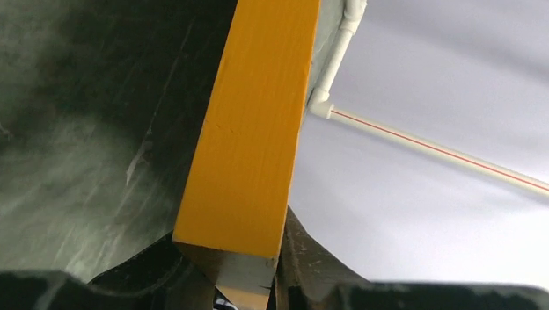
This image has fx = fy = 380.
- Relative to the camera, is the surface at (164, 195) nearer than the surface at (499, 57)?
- Yes
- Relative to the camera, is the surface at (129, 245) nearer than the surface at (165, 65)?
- No
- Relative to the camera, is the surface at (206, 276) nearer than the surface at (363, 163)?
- Yes
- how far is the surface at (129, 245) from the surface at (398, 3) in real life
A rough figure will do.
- 0.80 m
